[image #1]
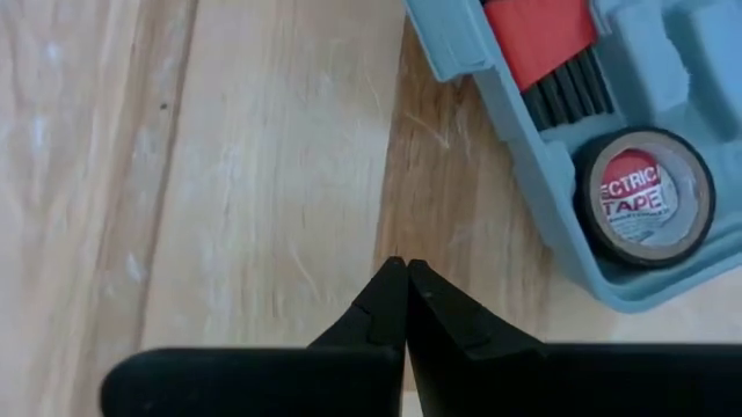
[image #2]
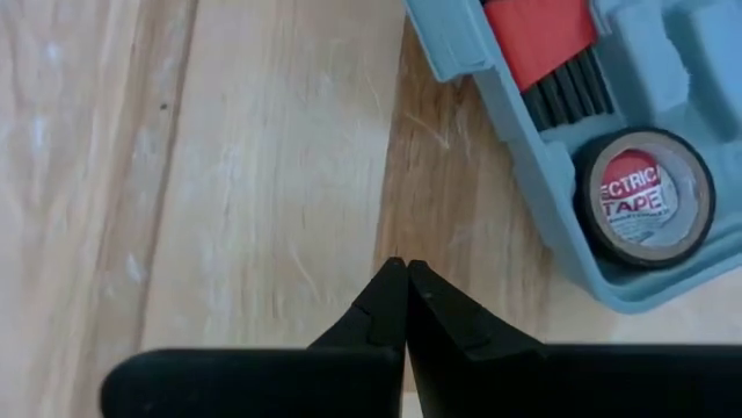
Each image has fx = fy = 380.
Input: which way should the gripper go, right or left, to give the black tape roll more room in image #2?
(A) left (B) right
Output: (A)
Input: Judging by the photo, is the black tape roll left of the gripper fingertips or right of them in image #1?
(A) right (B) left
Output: (A)
